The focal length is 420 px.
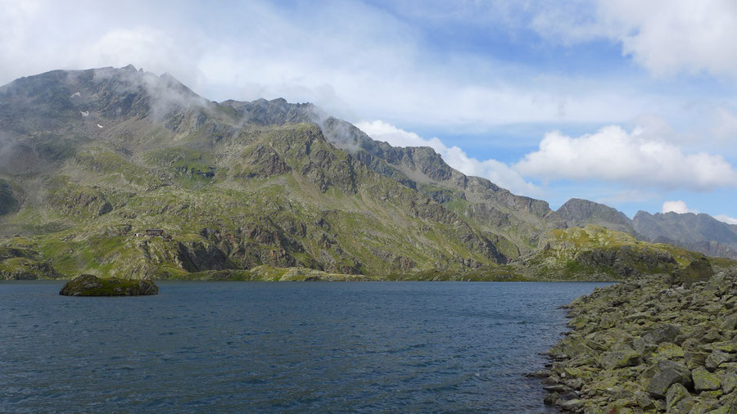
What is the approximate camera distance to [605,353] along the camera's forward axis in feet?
139

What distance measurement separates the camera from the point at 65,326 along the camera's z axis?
77000mm

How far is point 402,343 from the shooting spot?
62.7m

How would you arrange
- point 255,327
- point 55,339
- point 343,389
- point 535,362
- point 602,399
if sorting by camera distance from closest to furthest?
point 602,399, point 343,389, point 535,362, point 55,339, point 255,327

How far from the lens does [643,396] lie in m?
29.8

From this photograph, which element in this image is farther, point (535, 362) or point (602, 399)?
point (535, 362)

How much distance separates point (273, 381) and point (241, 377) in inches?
142

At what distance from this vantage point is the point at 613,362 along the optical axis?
39031 mm

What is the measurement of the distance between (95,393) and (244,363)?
1509 cm

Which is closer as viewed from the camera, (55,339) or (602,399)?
(602,399)

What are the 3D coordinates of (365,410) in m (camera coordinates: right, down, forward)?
(-0.23, 16.21, 33.19)

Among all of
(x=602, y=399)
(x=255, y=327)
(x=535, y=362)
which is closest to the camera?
(x=602, y=399)

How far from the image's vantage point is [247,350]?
182 feet

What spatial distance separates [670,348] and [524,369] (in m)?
14.5

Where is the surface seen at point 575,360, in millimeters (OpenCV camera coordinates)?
(22395, 16630, 45125)

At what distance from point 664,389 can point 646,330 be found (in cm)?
2617

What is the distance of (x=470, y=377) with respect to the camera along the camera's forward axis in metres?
43.7

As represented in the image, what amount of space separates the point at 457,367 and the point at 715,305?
35.3 meters

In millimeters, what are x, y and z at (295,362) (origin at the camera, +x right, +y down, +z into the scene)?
(-8675, 18367, 49312)

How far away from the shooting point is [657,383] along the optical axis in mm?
29969

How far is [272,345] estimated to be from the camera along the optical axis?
5950 cm

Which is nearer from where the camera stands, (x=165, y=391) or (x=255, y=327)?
(x=165, y=391)

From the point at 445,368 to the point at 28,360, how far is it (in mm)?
48539
